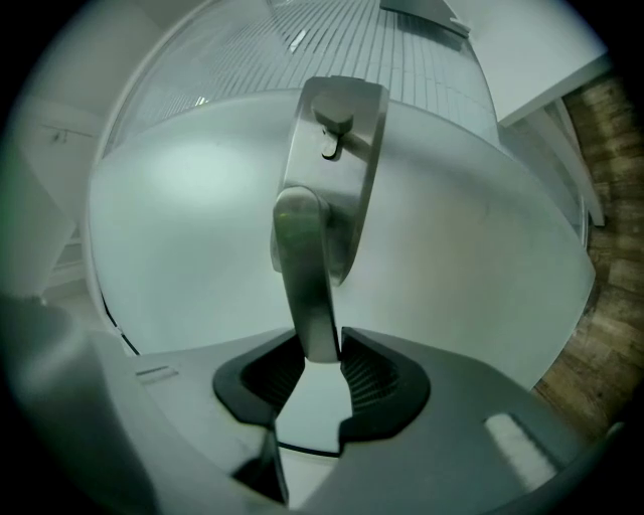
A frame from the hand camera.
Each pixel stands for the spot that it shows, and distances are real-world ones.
The Euclidean distance from pixel 396,315 to pixel 244,255 measures 10.0 inches.
Measured from the camera, pixel 251,150 is 7.9 inches away.
From the viewpoint of this photo, pixel 244,255 is 8.8 inches away.
The range from the camera to pixel 183,294 is 9.9 inches.
The vector from pixel 233,192 to pixel 251,150 has a length of 2.9 inches.
From the viewpoint of this photo, pixel 223,301 is 9.4 inches away.
From where the picture was taken, pixel 233,192 is about 8.4 inches away.
distance from pixel 183,294 to pixel 361,293 is roughly 14.1 inches
